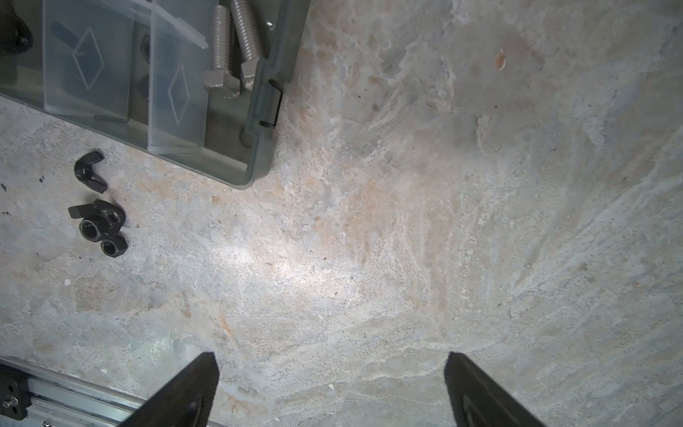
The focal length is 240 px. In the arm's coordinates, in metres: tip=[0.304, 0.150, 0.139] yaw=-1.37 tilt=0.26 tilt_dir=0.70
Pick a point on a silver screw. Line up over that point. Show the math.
Silver screw: at (243, 14)
Spot straight below the gripper: (345, 254)
Error right in the image ≈ -0.068 m
Error up in the image ≈ 0.165 m
Image right, in the arm's axes = (cos(yaw), sin(yaw)) = (cos(-1.37), sin(-1.37)) = (0.199, -0.980)
Image up, in the arm's axes = (-sin(yaw), cos(yaw)) = (0.980, 0.199)
Move = error right · image right + error up · image up = -0.068 · (0.199, -0.980) + 0.165 · (0.980, 0.199) = (0.148, 0.099) m
Goal = tip + move = (0.304, 0.150) + (0.148, 0.099) = (0.452, 0.249) m
Length of the move = √(0.148² + 0.099²) = 0.178 m
Lined up already (within 0.02 m)? 0.178 ≥ 0.02, so no
